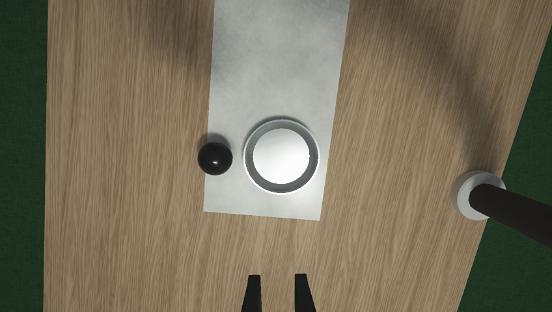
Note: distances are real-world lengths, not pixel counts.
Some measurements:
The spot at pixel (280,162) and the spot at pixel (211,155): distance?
roughly 12.2 centimetres

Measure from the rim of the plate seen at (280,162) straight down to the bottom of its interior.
roughly 1.3 centimetres

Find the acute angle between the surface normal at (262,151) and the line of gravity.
roughly 0 deg

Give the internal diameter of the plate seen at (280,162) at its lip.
roughly 12.5 centimetres

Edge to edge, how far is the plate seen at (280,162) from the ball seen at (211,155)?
roughly 1.8 centimetres

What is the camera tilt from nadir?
roughly 11 deg

